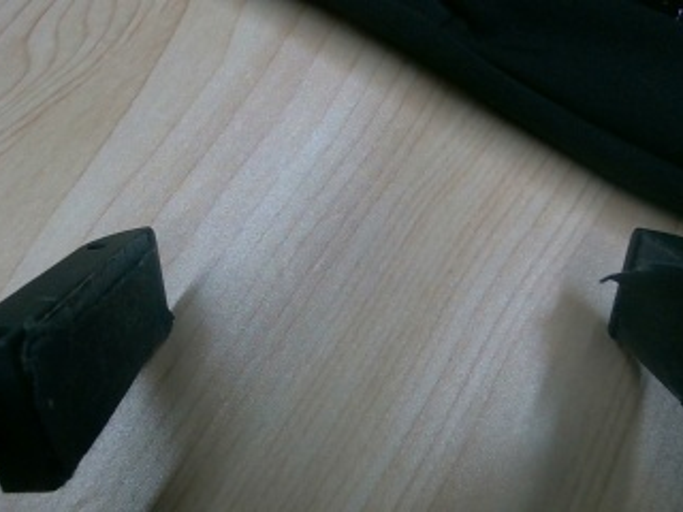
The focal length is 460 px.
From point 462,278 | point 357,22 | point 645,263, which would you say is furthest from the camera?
point 357,22

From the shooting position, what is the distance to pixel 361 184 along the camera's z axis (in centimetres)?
10.9

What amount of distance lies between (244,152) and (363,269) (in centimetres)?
4.2

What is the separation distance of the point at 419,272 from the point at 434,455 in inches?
1.44

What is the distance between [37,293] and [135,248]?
0.018m

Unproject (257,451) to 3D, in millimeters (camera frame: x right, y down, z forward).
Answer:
(-16, 37, 87)

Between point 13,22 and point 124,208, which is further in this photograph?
point 13,22

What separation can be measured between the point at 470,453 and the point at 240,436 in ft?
0.143

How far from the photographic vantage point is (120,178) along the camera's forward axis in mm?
111

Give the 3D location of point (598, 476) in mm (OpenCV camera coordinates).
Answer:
(48, 41, 84)

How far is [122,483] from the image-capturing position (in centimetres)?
8.5

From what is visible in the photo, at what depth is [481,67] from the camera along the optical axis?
118 mm

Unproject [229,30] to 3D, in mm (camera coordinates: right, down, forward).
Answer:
(-31, -63, 129)

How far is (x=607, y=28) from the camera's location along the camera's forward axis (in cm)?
12.0

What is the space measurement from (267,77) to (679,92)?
0.342ft

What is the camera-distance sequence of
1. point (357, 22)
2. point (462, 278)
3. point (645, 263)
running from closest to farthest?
point (645, 263) → point (462, 278) → point (357, 22)

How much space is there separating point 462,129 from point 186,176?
68 mm

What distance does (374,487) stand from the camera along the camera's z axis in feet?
0.275

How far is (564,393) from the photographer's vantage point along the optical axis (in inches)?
3.52

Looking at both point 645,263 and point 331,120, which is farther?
point 331,120

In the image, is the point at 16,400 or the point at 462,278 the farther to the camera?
the point at 462,278

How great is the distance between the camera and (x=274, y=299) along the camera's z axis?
9.8cm

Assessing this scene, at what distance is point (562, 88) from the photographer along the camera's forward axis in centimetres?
11.5
